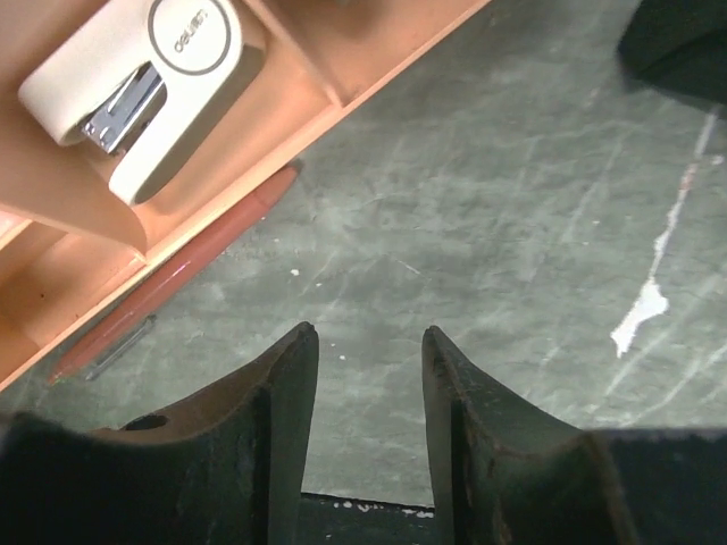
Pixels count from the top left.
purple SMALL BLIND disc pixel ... not in the image
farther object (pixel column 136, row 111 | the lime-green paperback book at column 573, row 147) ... no lime-green paperback book in view
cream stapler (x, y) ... column 136, row 80
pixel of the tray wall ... column 240, row 170
